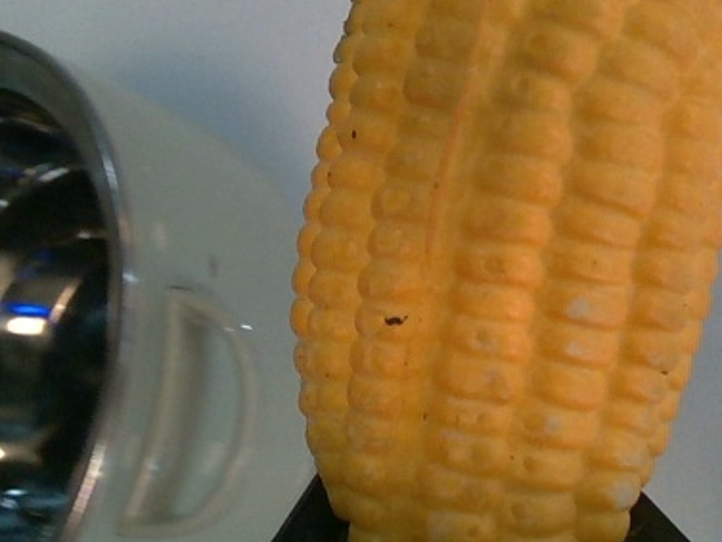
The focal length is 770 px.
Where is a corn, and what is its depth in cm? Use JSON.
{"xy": [514, 230], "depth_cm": 7.0}
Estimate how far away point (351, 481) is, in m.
0.074
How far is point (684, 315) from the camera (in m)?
0.073
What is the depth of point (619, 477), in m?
0.072
